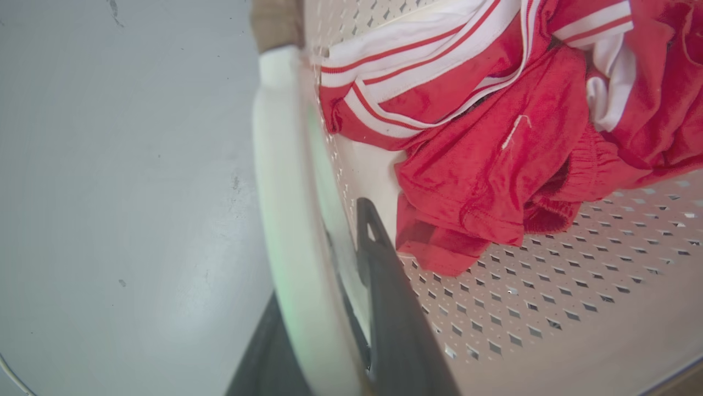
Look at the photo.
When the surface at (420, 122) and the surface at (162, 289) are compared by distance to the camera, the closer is the surface at (420, 122).
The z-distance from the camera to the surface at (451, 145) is 246 mm.
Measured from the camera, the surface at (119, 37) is 379 mm away.
